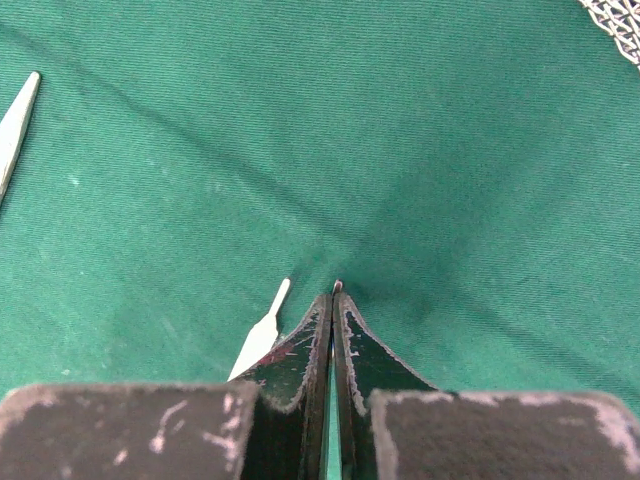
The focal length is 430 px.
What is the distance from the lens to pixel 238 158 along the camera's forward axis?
0.457 feet

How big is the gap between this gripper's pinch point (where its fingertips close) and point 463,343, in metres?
0.05

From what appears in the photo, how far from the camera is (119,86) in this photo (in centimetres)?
13.7

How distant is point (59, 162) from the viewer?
147mm

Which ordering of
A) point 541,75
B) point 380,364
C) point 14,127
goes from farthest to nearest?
point 14,127 → point 541,75 → point 380,364

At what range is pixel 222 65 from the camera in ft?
0.43

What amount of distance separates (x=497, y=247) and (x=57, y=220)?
14.9 centimetres

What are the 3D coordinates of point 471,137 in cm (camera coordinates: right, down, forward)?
(4.6, -3.1, 12.9)

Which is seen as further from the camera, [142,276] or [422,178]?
[142,276]

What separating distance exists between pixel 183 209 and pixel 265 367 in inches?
3.12

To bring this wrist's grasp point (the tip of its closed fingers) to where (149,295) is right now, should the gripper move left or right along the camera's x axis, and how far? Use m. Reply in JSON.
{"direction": "left", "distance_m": 0.066}

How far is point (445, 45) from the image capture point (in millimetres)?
123

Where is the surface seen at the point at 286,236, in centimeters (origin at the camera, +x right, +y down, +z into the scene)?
(-1.1, -0.1, 14.5)

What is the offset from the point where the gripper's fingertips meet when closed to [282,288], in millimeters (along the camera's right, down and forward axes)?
(-18, -5, 2)

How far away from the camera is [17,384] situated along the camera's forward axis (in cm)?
17.6

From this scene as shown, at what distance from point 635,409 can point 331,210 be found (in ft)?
0.43

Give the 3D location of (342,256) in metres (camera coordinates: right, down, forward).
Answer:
(0.008, 0.006, 0.145)

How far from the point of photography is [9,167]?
0.15 metres

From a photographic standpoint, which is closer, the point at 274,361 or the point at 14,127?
the point at 274,361

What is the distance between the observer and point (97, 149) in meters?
0.14

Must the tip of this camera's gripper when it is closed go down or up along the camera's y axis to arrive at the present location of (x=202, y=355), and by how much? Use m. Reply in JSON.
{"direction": "down", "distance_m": 0.021}

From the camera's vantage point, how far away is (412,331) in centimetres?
15.0

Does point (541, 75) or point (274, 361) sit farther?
point (541, 75)

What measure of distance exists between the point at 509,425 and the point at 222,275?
130 millimetres

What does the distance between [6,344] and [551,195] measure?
0.670ft

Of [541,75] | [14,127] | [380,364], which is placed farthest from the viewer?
[14,127]

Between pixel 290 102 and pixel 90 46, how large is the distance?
0.06 meters
